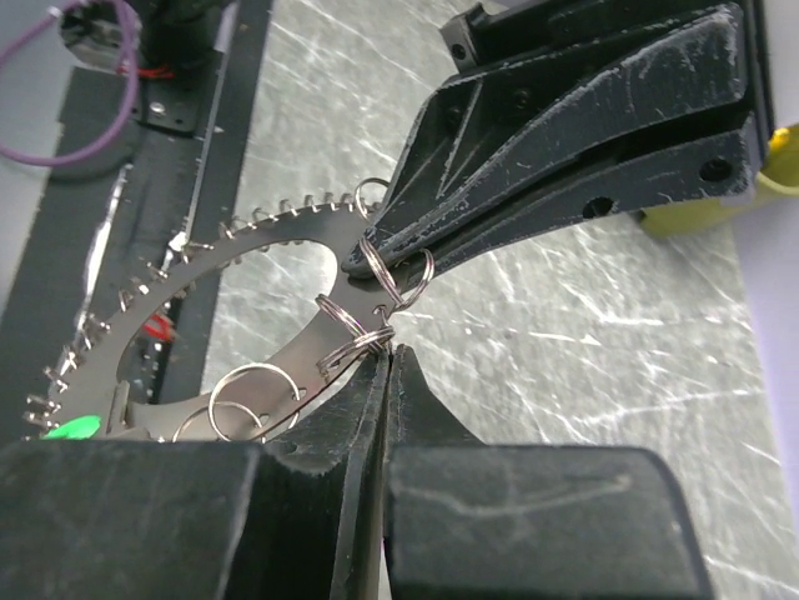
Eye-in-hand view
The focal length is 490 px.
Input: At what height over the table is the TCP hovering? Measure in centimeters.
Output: roughly 31.6 centimeters
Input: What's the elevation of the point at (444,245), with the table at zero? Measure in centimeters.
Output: roughly 32.5 centimeters
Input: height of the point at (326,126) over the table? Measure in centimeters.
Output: roughly 0.0 centimeters
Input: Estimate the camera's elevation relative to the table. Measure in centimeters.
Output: roughly 45.5 centimeters
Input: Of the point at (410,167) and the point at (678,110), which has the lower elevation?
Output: the point at (410,167)
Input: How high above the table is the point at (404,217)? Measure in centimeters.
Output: roughly 32.0 centimeters
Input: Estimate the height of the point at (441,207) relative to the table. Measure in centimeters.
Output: roughly 33.3 centimeters
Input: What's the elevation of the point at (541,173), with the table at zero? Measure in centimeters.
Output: roughly 35.2 centimeters
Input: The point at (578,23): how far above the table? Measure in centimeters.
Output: roughly 37.3 centimeters
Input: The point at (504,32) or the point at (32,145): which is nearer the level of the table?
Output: the point at (32,145)
